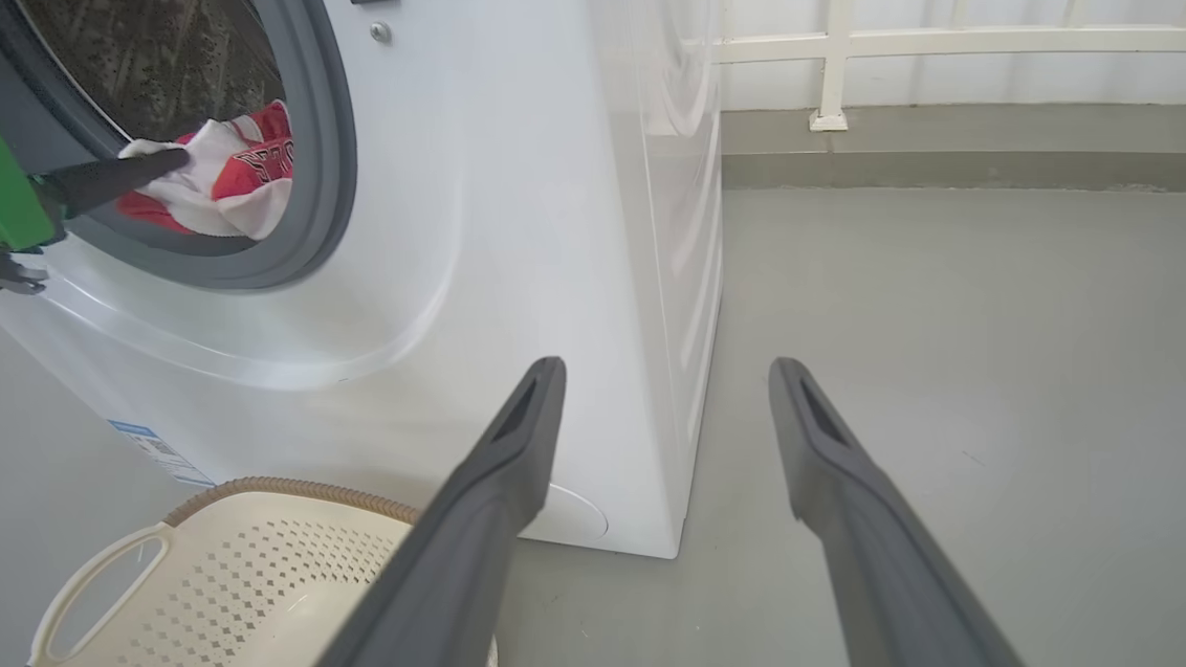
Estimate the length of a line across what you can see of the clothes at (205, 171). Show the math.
Actual size: about 7.2 cm
Endpoints: (194, 132), (224, 236)
Apparent size = sqrt((224 - 194)^2 + (236 - 132)^2) = 108 px
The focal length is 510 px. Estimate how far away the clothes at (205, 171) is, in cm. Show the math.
Distance from the camera = focal length * actual size / apparent size = 510 * 7.2 / 108 = 34.0 cm
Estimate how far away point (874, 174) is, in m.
0.966
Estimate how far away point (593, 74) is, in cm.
19.5
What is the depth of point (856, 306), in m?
0.726
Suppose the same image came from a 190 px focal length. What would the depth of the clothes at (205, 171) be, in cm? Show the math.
Distance from the camera = focal length * actual size / apparent size = 190 * 7.2 / 108 = 12.7 cm
